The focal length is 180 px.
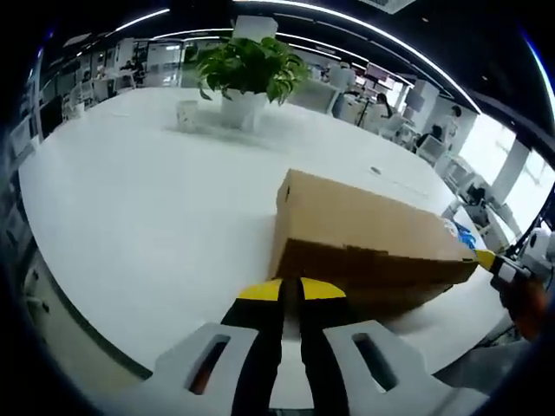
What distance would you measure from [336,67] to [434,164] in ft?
7.718

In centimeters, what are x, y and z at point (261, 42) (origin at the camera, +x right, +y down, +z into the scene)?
(-6.2, -40.9, 34.3)

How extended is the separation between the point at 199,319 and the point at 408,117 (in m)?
4.341

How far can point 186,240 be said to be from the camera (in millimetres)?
227

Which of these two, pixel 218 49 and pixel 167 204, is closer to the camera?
pixel 167 204

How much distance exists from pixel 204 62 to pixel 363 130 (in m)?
0.958

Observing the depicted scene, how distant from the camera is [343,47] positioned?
4142mm

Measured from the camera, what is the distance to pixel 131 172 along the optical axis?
287 millimetres

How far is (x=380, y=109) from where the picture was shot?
2408mm

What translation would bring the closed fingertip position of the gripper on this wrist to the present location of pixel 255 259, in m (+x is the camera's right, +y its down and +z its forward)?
(-0.038, 0.029, 0.113)

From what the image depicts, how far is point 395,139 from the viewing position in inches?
114.39

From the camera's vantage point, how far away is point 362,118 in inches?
110.03

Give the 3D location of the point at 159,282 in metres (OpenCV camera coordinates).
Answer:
(-0.154, 0.102, 0.171)

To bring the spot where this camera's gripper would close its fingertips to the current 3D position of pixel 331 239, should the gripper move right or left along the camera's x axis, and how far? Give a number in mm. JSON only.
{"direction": "right", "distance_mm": 34}

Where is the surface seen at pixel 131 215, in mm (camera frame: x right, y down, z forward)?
(-251, 24, 222)

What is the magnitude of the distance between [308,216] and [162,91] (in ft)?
4.286

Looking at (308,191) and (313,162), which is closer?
(308,191)

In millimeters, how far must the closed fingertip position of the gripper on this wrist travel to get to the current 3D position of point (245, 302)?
47

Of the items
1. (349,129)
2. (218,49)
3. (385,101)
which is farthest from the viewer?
(385,101)

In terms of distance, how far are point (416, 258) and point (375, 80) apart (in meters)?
3.650

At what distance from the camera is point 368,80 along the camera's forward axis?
263.0 cm

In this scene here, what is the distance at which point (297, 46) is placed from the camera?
4.488 metres

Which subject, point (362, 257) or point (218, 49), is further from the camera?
point (218, 49)

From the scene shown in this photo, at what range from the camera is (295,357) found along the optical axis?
5.91 inches

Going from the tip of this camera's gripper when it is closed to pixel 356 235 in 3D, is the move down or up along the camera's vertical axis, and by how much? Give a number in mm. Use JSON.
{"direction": "up", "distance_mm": 24}

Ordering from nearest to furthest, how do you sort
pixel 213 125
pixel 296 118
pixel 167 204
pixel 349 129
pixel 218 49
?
pixel 167 204
pixel 218 49
pixel 213 125
pixel 296 118
pixel 349 129

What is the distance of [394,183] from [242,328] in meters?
0.623
